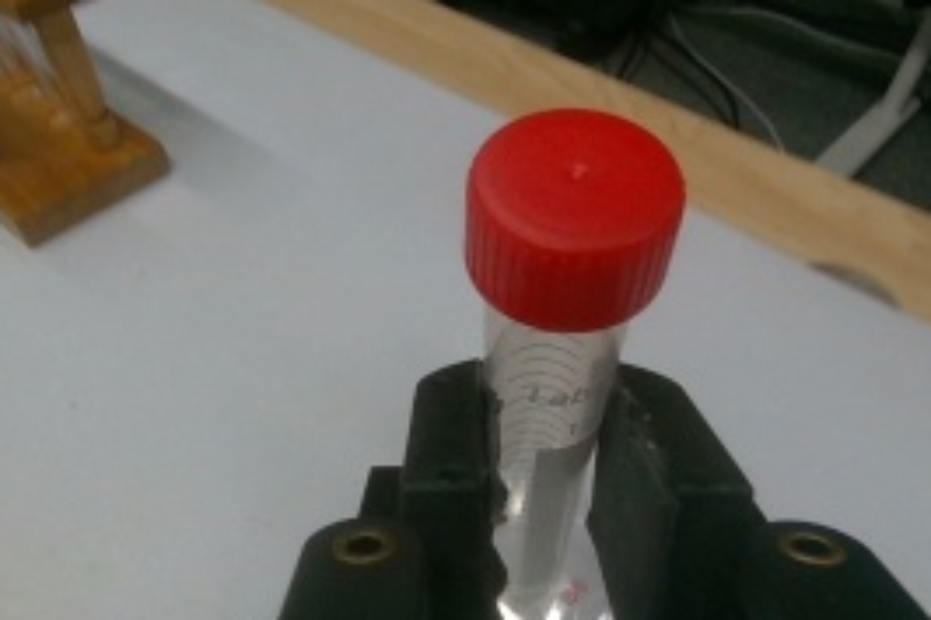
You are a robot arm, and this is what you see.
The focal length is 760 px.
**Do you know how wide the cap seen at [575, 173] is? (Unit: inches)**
0.7 inches.

